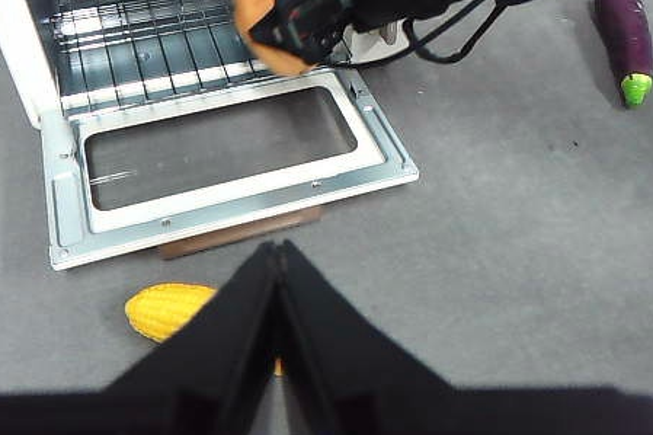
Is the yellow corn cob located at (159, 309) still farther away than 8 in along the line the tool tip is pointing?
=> yep
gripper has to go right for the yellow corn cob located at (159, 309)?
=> nope
